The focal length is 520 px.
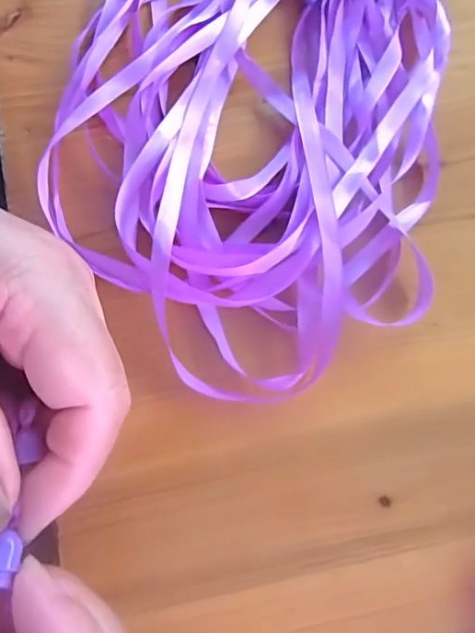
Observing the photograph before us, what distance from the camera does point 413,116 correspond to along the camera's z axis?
272 mm

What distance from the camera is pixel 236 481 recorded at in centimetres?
25.7

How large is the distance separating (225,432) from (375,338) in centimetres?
8.8

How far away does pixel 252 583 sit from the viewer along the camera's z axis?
252 mm

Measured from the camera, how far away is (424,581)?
262mm

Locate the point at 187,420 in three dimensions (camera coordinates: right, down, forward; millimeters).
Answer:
(-26, 47, 258)

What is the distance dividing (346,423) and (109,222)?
155mm

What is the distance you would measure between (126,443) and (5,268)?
0.467 feet

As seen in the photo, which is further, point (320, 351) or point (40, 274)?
point (320, 351)

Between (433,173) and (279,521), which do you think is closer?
(279,521)

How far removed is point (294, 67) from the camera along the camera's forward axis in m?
0.29

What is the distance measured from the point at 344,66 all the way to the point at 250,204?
9.8 cm

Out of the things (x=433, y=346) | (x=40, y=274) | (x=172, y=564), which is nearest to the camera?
(x=40, y=274)

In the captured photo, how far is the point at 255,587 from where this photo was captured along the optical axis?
0.25m

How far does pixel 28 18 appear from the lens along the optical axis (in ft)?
0.89

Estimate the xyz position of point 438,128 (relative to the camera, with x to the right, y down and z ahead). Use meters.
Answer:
(0.111, -0.108, 0.295)

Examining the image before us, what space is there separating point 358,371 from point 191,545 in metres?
0.11

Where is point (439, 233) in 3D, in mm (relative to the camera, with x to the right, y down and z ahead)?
(105, -47, 287)

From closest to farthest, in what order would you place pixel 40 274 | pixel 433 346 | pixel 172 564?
1. pixel 40 274
2. pixel 172 564
3. pixel 433 346

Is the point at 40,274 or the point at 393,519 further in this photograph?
the point at 393,519

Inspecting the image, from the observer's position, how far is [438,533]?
0.27 meters

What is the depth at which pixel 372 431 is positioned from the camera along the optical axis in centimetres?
26.9

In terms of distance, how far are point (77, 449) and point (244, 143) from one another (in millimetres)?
201
